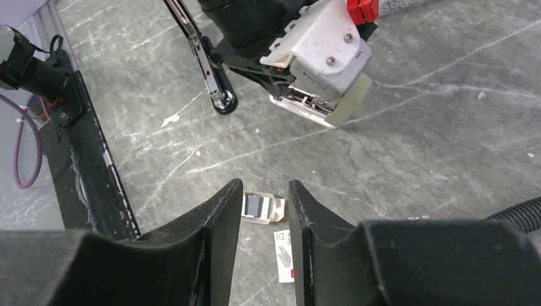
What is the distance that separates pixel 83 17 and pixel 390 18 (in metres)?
0.638

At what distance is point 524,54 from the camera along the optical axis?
301mm

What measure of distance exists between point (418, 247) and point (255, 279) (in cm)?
32.7

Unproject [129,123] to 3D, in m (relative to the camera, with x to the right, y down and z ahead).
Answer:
(-0.246, -0.047, 0.466)

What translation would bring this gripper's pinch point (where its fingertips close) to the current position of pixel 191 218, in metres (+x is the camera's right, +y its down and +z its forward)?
(-0.022, 0.003, -0.057)

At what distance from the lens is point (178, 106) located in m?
0.441

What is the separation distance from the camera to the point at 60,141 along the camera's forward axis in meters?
0.502

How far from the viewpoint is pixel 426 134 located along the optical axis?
1.018ft

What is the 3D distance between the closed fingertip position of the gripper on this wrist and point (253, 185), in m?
0.214

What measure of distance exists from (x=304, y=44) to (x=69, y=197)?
47.9 centimetres

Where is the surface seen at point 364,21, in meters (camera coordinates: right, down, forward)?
(0.057, -0.083, 0.175)

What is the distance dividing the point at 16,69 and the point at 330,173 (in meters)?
0.526

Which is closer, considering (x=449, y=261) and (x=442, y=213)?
(x=449, y=261)

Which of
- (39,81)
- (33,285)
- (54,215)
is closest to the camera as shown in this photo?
(33,285)

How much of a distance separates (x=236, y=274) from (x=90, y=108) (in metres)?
0.412

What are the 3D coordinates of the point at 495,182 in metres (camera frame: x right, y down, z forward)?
(0.222, 0.031, 0.277)

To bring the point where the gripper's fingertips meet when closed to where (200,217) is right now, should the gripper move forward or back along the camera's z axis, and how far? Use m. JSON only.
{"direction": "back", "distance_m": 0.056}

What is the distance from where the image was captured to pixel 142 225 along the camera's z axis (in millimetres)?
399

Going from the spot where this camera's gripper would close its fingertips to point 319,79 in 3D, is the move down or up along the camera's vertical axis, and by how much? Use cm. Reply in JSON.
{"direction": "up", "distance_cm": 6.5}

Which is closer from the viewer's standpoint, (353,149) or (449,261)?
(449,261)

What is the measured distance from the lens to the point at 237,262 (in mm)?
338

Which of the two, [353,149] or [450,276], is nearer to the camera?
[450,276]

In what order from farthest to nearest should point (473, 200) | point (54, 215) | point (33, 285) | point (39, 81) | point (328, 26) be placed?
point (39, 81) > point (54, 215) > point (473, 200) > point (328, 26) > point (33, 285)

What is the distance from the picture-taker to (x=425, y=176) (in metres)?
0.299

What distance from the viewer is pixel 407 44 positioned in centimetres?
34.7

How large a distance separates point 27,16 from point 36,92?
1.060 feet

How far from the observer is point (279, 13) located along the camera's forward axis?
0.221 meters
